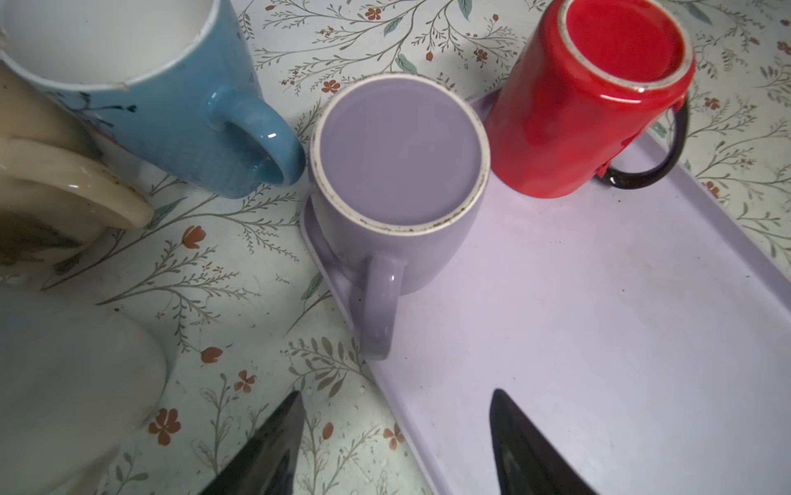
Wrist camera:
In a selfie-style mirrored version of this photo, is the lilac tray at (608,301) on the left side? Yes
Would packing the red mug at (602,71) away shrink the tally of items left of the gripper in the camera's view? No
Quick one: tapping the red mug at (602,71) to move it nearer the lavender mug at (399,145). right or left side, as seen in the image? Right
